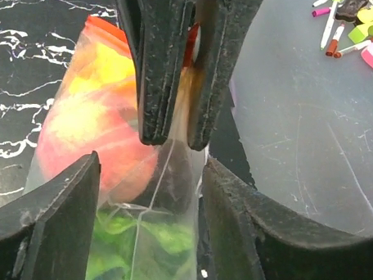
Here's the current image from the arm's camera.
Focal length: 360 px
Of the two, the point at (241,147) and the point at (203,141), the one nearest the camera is the point at (203,141).
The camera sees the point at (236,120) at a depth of 49.8 cm.
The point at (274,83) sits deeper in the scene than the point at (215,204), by 44.4 cm.
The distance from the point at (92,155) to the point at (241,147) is 35.0 cm.
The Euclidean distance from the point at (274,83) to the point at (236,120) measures 10.7 cm.
